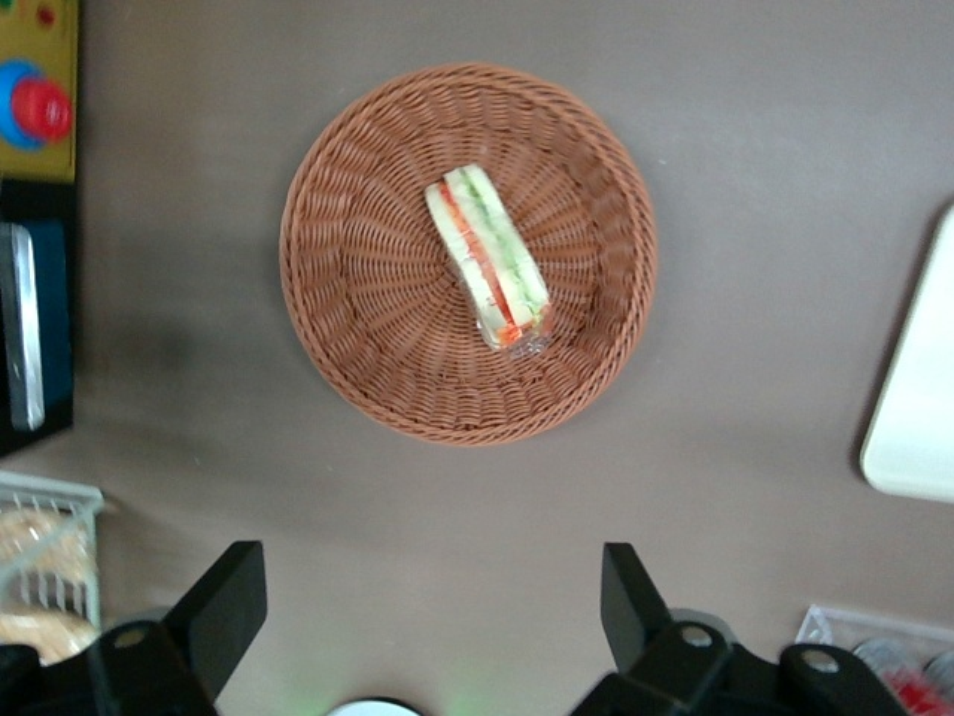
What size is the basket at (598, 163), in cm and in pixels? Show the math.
Physical size ≈ 29.2 cm
Edge pixels: (468, 64), (468, 445)
Size in pixels = 445 - 64 = 381 px
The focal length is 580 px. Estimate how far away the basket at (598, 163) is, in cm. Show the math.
Depth = focal length × physical size / size in pixels = 580 × 29.2 / 381 = 44.5 cm
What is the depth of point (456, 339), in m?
0.509
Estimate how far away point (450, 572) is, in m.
0.592
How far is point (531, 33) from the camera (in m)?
0.447
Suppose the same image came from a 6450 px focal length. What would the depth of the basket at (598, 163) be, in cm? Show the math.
Depth = focal length × physical size / size in pixels = 6450 × 29.2 / 381 = 494.3 cm
